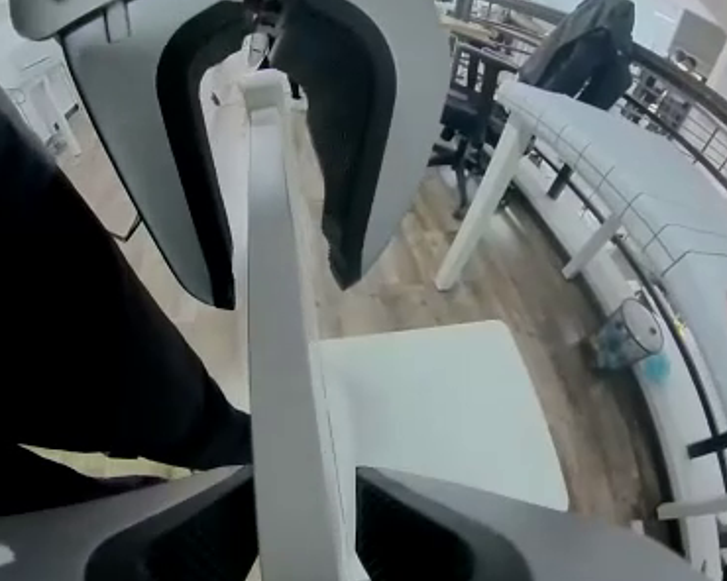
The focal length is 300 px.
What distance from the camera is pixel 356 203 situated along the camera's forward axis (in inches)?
3.49

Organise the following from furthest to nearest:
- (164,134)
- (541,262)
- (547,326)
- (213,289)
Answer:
1. (541,262)
2. (547,326)
3. (213,289)
4. (164,134)

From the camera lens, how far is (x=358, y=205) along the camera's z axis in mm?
89

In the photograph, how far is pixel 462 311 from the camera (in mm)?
1125

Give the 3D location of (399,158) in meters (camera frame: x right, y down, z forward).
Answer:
(0.012, -0.040, 0.087)

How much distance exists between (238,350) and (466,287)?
90.7 cm

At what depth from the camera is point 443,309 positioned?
111.5cm

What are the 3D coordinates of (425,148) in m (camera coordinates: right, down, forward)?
(0.020, -0.044, 0.089)

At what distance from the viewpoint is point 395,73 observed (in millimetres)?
73

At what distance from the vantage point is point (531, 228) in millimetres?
1500

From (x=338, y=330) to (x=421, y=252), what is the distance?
1.709ft

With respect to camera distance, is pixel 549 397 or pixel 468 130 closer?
pixel 549 397

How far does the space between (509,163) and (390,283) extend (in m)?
0.591

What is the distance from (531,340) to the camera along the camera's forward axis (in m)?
1.094

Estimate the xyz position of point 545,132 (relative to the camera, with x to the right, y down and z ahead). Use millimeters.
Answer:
(375, -321, 544)

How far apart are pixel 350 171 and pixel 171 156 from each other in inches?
1.95

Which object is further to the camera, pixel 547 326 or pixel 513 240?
pixel 513 240

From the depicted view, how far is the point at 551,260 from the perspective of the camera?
1382 mm

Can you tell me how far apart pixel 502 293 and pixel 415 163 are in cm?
124.9

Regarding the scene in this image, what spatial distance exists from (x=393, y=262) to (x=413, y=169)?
1.136 metres

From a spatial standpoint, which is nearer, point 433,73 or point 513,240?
point 433,73

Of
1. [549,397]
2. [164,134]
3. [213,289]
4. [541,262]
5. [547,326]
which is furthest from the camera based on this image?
[541,262]

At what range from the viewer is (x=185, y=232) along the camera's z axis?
0.074 m
